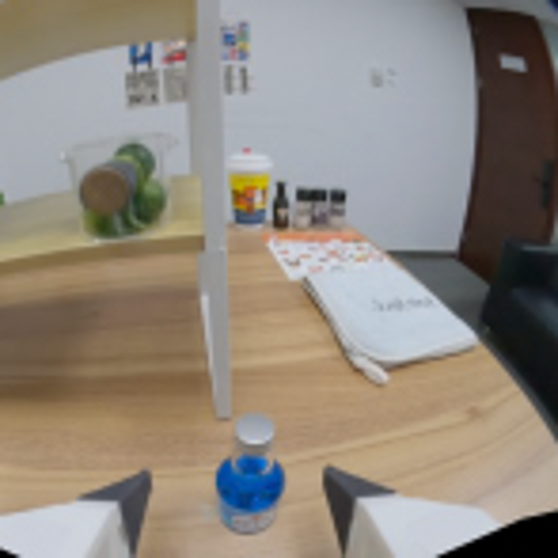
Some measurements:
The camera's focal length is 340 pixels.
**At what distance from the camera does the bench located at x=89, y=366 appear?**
28.9 cm

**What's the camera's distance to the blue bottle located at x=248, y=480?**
14.9 cm

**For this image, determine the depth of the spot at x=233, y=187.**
62.0 cm

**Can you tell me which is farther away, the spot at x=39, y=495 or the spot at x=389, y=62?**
The spot at x=389, y=62

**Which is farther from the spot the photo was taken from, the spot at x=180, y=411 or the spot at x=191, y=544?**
The spot at x=180, y=411

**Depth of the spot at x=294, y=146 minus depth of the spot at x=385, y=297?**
155.2 cm

